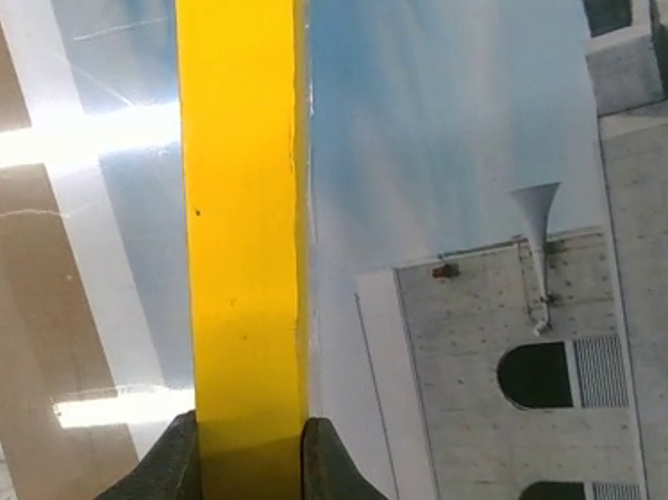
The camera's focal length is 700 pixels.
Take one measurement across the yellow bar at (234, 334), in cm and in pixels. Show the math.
Physical size ≈ 2.0 cm
Edge pixels: (195, 336), (306, 333)
Size in the image = √((306 − 195)² + (336 − 333)²) = 111 px
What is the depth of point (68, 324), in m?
0.206
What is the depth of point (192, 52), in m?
0.114
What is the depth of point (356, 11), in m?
0.189
